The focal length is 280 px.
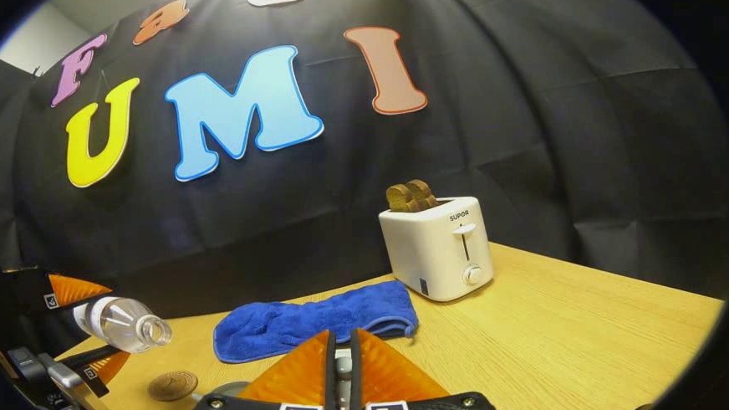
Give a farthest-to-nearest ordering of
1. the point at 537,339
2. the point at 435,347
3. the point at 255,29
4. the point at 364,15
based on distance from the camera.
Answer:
the point at 364,15 > the point at 255,29 > the point at 435,347 > the point at 537,339

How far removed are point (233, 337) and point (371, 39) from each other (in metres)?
0.86

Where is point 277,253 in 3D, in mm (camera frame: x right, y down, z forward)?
(-188, 119, 554)

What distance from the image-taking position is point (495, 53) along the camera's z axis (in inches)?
22.76

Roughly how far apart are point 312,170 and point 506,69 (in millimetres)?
613

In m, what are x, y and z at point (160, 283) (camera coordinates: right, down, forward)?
(-0.505, 0.217, 0.496)

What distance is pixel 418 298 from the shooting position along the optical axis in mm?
418

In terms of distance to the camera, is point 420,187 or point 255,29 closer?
point 420,187

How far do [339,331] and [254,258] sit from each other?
1.013 ft

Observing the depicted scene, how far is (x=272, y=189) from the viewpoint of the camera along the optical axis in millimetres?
552

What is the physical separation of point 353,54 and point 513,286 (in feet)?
2.30

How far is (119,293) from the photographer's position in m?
0.47

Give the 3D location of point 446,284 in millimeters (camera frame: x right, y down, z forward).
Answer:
(123, 131, 364)

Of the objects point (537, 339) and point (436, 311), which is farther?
point (436, 311)

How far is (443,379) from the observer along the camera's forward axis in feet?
0.66

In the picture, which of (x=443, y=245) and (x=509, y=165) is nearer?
(x=443, y=245)

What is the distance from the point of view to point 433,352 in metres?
0.25

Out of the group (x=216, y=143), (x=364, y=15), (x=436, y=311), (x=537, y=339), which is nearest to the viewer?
(x=537, y=339)

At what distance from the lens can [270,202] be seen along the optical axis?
550 mm

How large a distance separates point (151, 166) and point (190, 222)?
193 mm

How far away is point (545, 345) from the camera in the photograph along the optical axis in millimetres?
194

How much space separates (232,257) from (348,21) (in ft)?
2.65

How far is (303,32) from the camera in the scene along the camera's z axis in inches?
23.50
